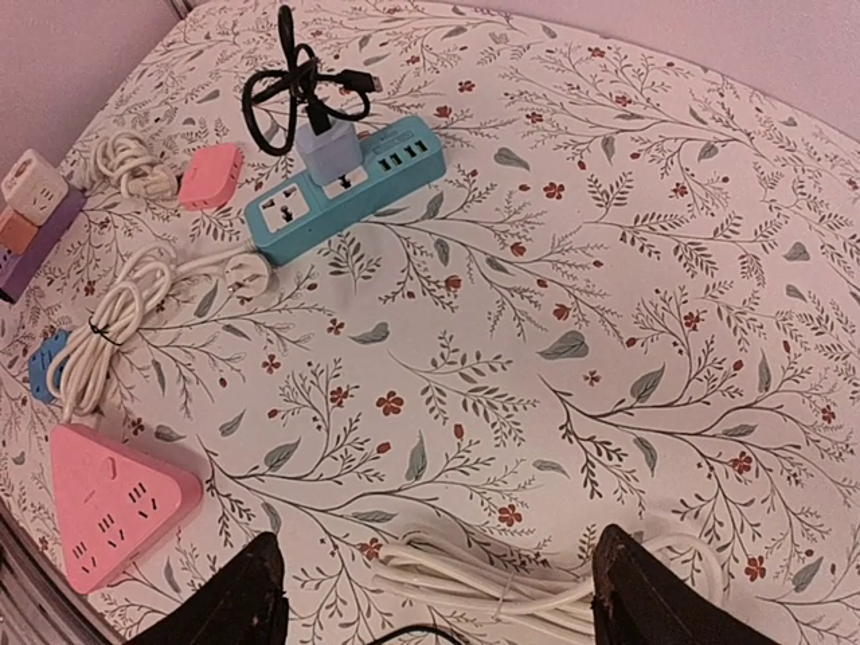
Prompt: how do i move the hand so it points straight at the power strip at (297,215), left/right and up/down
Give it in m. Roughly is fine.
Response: Left by 0.10 meters; up by 0.02 meters.

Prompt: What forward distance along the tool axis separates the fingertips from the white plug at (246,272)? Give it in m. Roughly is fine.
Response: 0.24 meters.

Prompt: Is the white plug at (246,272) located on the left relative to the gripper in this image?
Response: Yes.

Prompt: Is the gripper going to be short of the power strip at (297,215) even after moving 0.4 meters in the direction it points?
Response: No.

